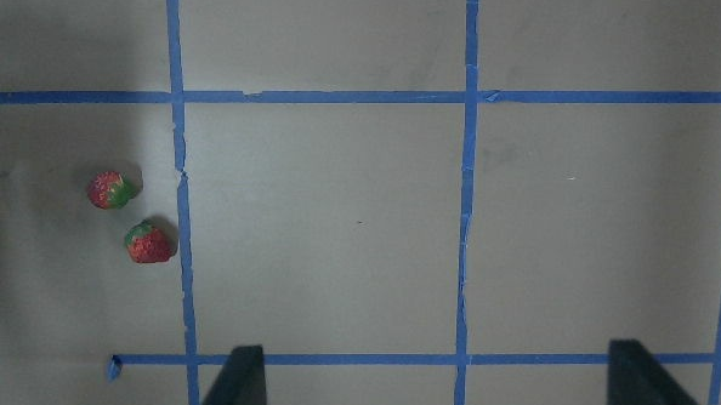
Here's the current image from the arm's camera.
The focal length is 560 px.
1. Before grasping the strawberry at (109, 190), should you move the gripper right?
No.
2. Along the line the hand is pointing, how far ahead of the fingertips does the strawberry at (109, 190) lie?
About 291 millimeters.
